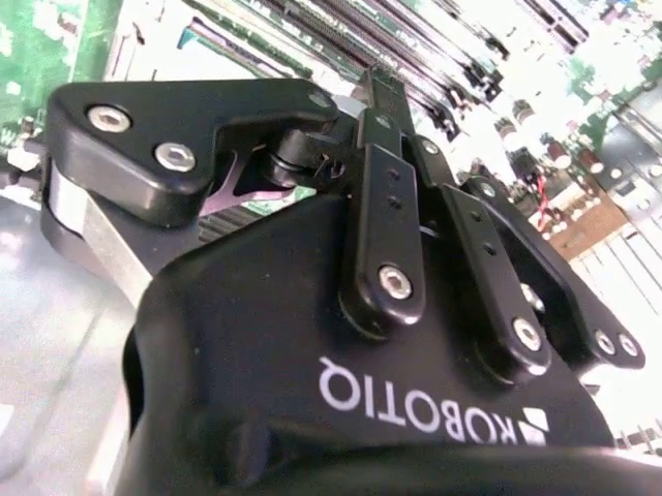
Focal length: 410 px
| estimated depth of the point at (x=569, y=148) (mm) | 183 |
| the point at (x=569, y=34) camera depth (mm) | 144 |
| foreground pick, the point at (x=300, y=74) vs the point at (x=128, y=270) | point at (x=128, y=270) |
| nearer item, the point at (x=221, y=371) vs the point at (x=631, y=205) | point at (x=221, y=371) |
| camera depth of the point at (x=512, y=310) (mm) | 72 |
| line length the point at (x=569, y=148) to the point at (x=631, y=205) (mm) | 35 |
